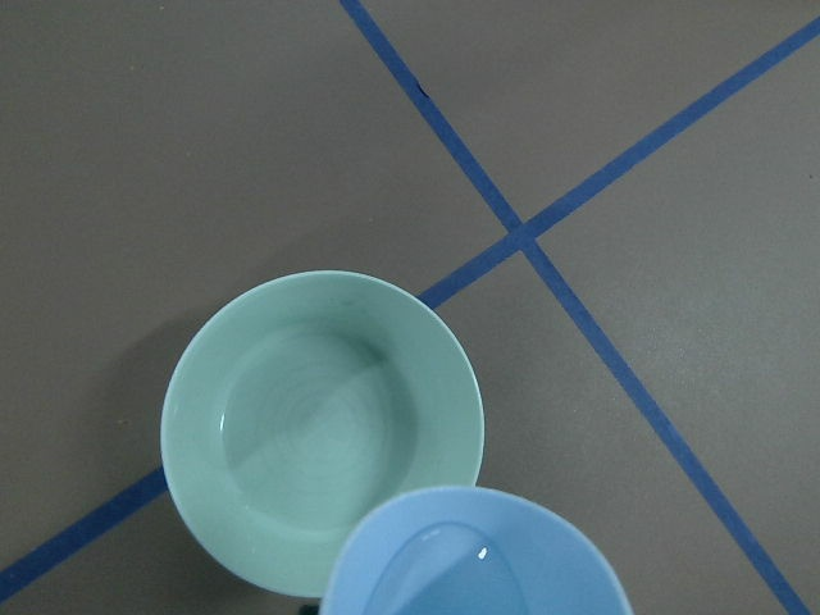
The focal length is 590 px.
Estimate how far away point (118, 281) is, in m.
0.26
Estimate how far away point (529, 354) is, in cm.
29.3
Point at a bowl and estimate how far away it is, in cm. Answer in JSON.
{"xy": [323, 397], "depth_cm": 26.2}
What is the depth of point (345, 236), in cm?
28.7
